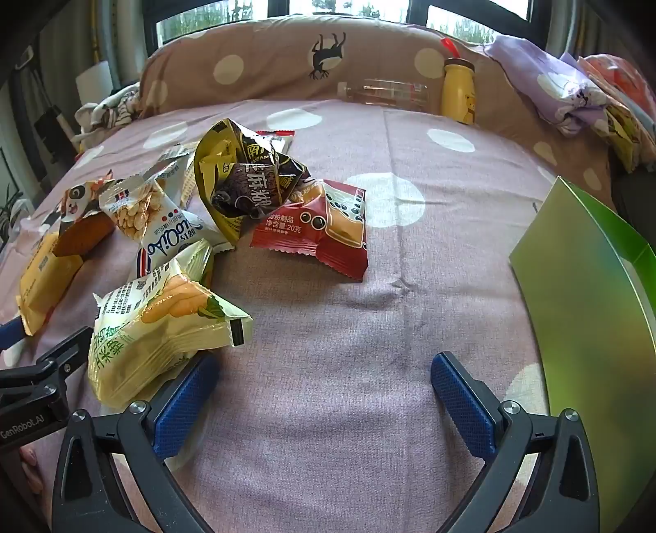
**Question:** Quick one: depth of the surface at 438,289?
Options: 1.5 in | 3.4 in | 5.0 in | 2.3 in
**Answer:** 5.0 in

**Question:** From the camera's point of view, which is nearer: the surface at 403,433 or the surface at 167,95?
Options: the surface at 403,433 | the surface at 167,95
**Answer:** the surface at 403,433

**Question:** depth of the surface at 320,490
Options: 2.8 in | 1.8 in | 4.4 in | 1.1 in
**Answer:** 2.8 in

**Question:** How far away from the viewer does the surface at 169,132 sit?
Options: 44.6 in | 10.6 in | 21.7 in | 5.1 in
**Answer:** 10.6 in

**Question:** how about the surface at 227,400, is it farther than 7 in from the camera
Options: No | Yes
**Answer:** No

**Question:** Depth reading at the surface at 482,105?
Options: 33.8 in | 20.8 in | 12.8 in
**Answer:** 12.8 in

